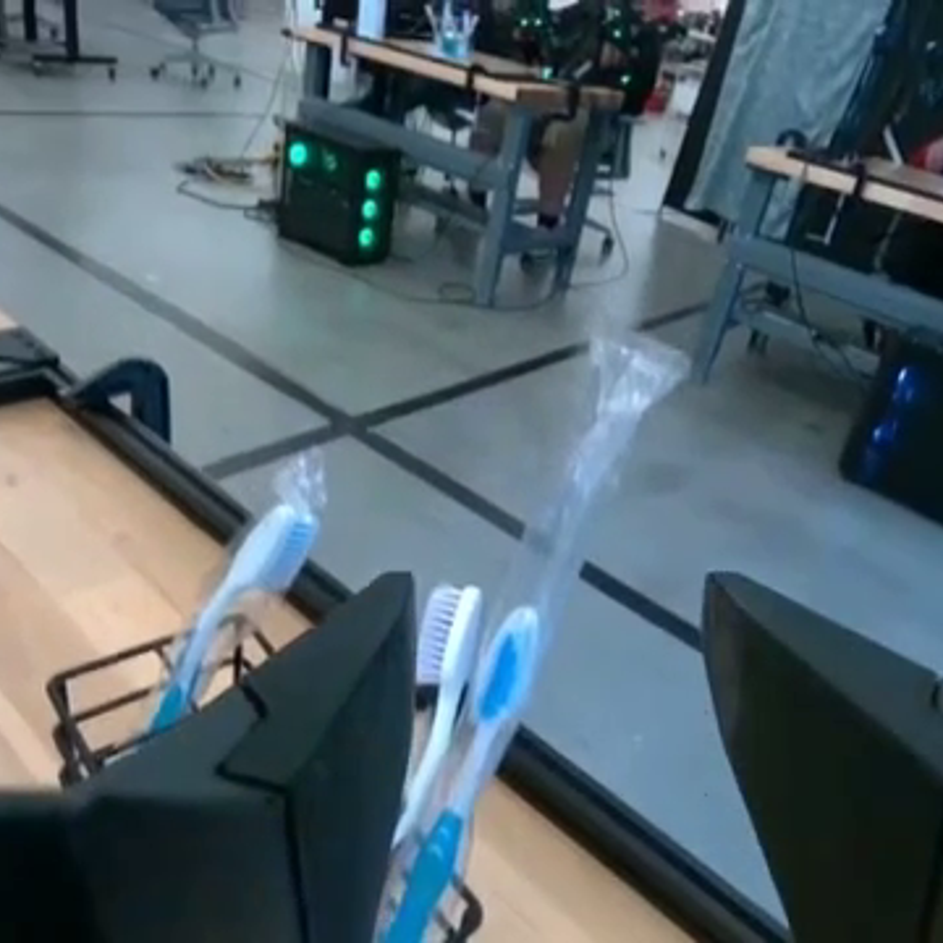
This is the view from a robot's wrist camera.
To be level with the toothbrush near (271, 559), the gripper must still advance 128 millimeters.
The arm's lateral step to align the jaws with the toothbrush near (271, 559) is 75 millimeters left.
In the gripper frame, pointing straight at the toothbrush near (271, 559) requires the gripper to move down.
